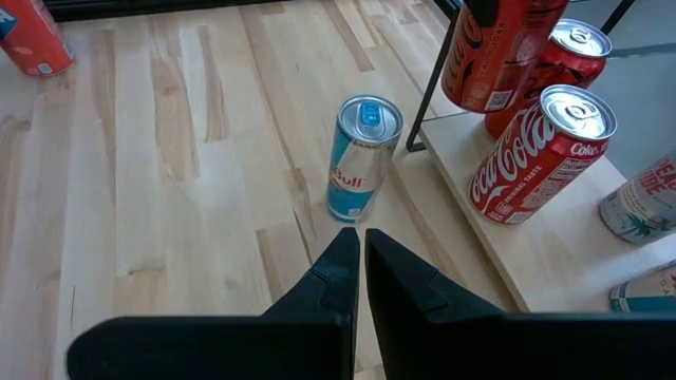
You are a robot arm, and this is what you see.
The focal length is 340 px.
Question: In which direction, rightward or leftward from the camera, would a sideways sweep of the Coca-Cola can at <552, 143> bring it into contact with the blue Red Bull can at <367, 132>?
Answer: leftward

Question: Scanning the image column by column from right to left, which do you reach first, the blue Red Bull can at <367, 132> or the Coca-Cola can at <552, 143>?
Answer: the Coca-Cola can

